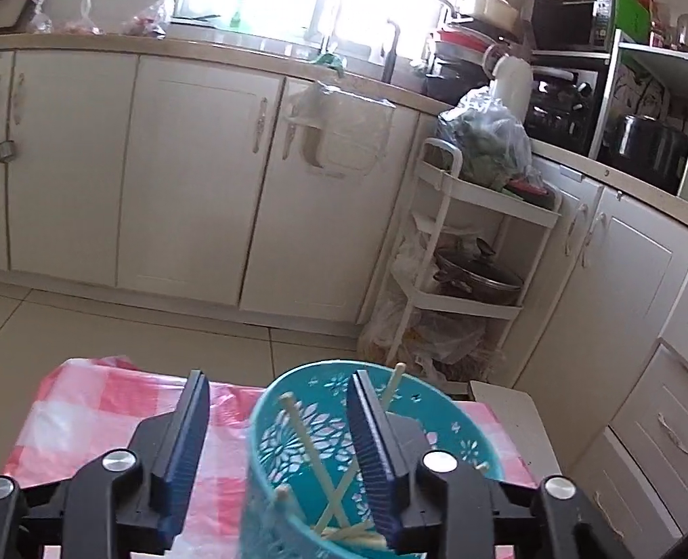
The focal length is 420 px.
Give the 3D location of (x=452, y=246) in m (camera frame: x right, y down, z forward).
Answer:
(0.312, -0.093, 1.162)

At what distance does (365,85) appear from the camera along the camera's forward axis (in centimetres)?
97.9

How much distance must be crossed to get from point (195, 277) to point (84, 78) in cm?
63.6

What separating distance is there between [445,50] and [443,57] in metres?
0.086

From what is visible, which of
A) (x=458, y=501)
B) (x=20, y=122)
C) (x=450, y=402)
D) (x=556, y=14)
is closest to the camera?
(x=458, y=501)

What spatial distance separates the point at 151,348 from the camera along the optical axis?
40.59 inches

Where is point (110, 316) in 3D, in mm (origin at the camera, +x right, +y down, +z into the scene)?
(-675, 112, 1078)

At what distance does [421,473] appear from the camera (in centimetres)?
7.6

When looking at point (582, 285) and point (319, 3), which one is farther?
point (319, 3)

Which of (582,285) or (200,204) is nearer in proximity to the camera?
(582,285)

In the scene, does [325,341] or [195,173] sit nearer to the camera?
[195,173]

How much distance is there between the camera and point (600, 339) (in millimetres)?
836

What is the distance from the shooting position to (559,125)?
1.211 meters

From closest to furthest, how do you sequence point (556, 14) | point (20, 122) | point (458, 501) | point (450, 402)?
1. point (458, 501)
2. point (450, 402)
3. point (20, 122)
4. point (556, 14)

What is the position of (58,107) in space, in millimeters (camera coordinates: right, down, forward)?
(-712, -450, 817)

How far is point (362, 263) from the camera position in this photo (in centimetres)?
120.6

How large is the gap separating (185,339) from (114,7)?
1221 millimetres

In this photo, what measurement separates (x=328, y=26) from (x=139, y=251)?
1092mm

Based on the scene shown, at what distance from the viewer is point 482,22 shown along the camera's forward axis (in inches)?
48.05

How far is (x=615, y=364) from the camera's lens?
0.780m

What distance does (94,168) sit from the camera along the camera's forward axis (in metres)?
0.919

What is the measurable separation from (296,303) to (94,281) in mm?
614

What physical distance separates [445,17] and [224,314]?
138.8 cm
